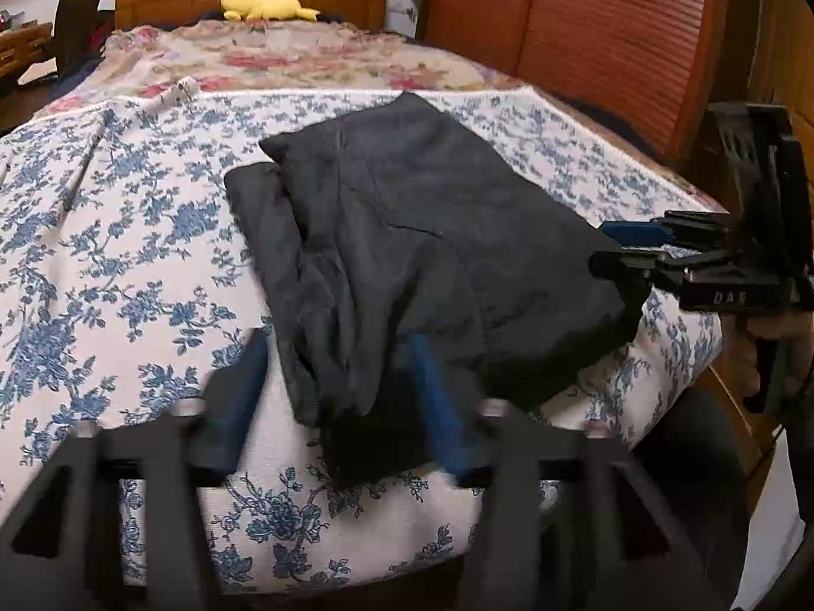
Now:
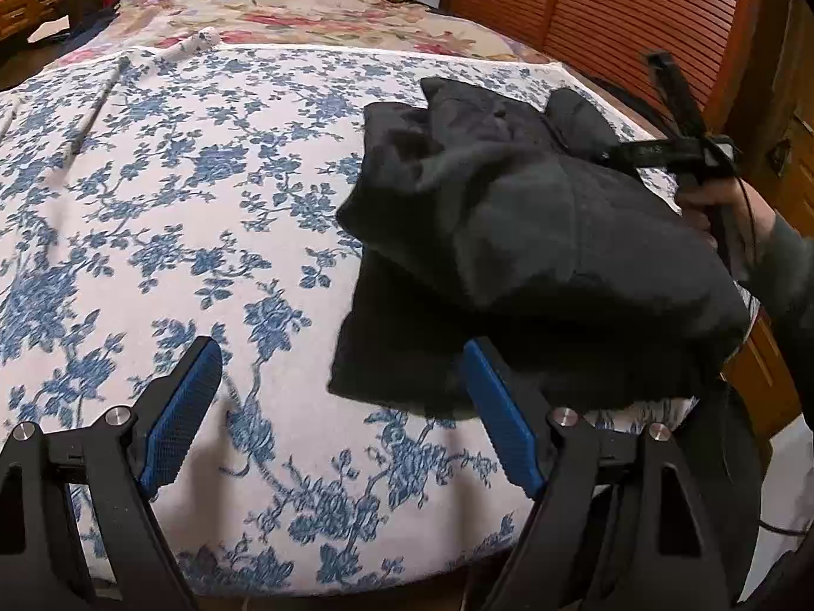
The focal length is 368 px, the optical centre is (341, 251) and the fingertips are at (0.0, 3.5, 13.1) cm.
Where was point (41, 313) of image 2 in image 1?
[47, 359]
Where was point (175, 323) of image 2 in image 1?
[156, 367]
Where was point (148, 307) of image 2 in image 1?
[134, 353]
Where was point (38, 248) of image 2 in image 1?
[40, 303]
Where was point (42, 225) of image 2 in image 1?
[42, 281]
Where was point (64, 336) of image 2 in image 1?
[67, 378]
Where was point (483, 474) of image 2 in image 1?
[415, 490]
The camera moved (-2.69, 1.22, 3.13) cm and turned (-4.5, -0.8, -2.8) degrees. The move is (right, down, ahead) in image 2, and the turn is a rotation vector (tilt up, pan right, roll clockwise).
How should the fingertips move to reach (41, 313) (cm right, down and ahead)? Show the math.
In image 1: (47, 359)
Lens distortion: too large to triangulate
Depth by eye ≈ 13.1 cm
Right of the camera ≈ -14.4 cm
Down from the camera ≈ 3.0 cm
Offset = (right, down, depth) − fingertips = (-14.4, 3.0, 13.1) − (0.0, 3.5, 13.1) = (-14.4, -0.5, 0.0) cm
Would the fingertips close on that exact spot? no
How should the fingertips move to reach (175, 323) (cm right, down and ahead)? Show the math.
In image 1: (156, 367)
Lens distortion: too large to triangulate
Depth by eye ≈ 15.2 cm
Right of the camera ≈ -7.5 cm
Down from the camera ≈ 3.3 cm
Offset = (right, down, depth) − fingertips = (-7.5, 3.3, 15.2) − (0.0, 3.5, 13.1) = (-7.5, -0.2, 2.1) cm
Would the fingertips close on that exact spot? no
